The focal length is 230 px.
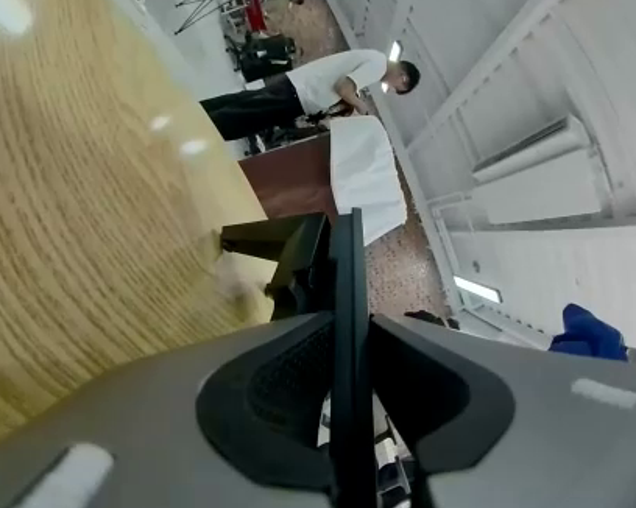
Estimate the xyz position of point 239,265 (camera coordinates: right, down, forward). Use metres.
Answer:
(-0.075, 0.012, 0.225)

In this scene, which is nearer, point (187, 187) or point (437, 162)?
point (187, 187)

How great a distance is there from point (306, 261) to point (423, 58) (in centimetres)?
405.6

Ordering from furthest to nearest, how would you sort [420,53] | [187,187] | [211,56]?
1. [420,53]
2. [211,56]
3. [187,187]

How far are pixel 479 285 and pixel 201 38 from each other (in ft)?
16.161

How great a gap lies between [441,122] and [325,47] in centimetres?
328.0

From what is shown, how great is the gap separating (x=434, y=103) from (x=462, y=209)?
5.703 feet

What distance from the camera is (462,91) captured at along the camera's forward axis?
6.553ft

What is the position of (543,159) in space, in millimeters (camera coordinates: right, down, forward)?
(1865, -694, 1323)

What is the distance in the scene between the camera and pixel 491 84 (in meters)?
1.685

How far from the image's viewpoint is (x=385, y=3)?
247.4cm

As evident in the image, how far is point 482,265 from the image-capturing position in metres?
3.415

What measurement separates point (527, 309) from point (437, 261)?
1902mm

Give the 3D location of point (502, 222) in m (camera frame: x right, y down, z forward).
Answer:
(2.051, -0.274, 2.149)

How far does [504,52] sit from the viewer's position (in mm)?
1238

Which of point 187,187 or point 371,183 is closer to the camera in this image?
point 187,187

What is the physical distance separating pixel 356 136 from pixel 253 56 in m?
4.235

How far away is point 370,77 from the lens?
112.7 cm

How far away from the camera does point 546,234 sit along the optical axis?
1775 mm

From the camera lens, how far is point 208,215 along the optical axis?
19.1cm

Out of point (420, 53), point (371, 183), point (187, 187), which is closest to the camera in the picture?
point (187, 187)

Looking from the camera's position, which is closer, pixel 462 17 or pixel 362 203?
pixel 362 203

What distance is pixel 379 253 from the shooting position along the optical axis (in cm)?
430.9
